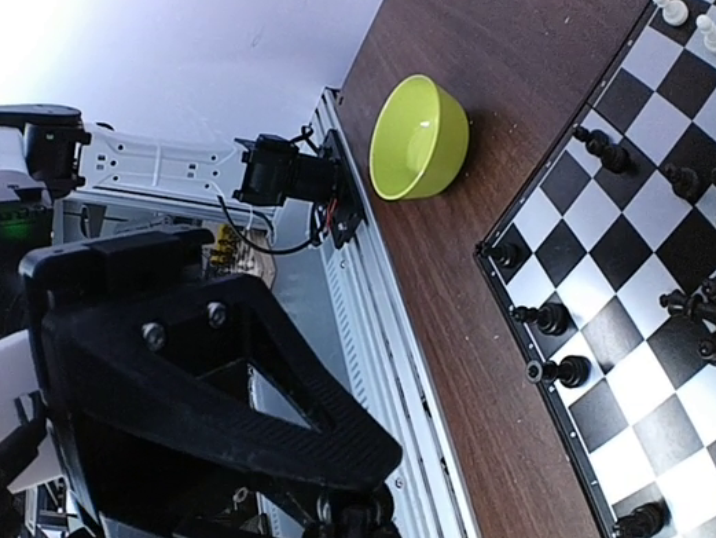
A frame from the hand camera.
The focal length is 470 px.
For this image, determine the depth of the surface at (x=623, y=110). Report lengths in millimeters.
230
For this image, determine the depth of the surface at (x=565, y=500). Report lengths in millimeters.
244
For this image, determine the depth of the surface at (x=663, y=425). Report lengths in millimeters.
185
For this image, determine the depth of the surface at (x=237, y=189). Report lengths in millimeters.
540
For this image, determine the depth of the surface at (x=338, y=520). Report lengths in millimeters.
86
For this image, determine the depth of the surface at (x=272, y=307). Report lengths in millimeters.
133
